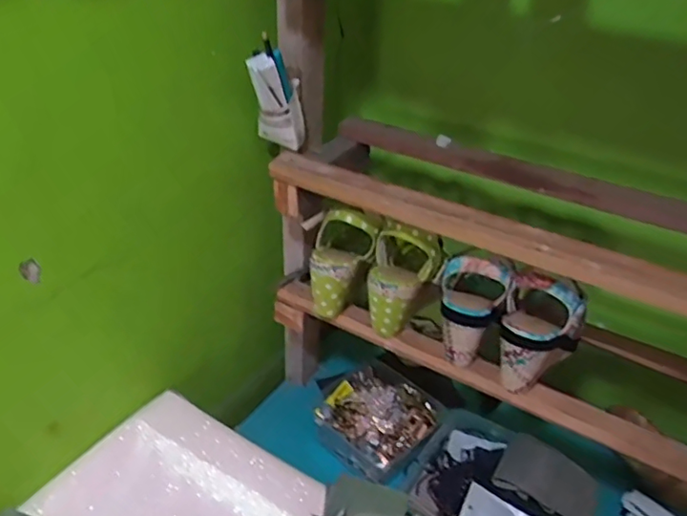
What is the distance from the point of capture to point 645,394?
0.949 metres

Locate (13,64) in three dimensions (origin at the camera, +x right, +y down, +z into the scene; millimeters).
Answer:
(-276, -162, 489)

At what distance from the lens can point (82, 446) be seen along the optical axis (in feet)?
2.302

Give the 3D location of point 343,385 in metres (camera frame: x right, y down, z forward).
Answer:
(-0.001, 0.201, 0.922)

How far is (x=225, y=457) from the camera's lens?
707 millimetres

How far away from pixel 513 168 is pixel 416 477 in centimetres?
44.4

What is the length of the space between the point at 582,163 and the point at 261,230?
1.609 feet

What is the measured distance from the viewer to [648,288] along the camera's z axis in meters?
0.542

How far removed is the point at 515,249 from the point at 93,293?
0.475m

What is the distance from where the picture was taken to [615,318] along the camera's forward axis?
2.832ft

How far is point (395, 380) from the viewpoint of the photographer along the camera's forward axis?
3.103 feet

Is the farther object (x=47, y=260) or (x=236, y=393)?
(x=236, y=393)

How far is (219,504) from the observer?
644 millimetres

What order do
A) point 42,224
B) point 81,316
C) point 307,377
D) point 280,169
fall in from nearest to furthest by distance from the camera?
1. point 42,224
2. point 81,316
3. point 280,169
4. point 307,377

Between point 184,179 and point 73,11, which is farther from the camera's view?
point 184,179

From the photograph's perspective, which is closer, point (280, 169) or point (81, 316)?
point (81, 316)

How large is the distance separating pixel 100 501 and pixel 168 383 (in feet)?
0.614

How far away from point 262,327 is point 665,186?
2.118ft

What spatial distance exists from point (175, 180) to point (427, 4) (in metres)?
0.473

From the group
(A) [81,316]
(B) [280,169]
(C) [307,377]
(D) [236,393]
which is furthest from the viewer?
(C) [307,377]

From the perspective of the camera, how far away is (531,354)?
631mm

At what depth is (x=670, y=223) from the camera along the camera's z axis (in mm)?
664

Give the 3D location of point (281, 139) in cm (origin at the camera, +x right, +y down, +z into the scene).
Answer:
(-8.0, -15.0, 74.3)
